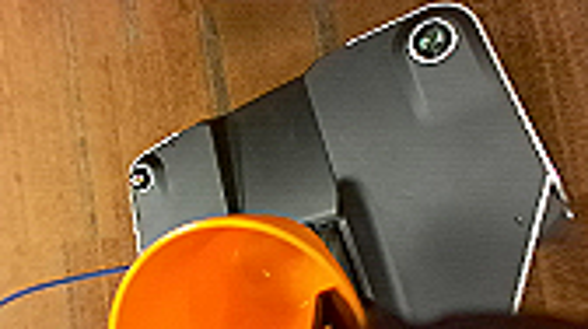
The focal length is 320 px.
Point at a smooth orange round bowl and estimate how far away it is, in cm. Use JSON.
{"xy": [236, 271], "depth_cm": 17.3}
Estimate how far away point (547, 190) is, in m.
0.338
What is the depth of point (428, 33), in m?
0.390
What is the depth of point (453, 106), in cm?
38.1
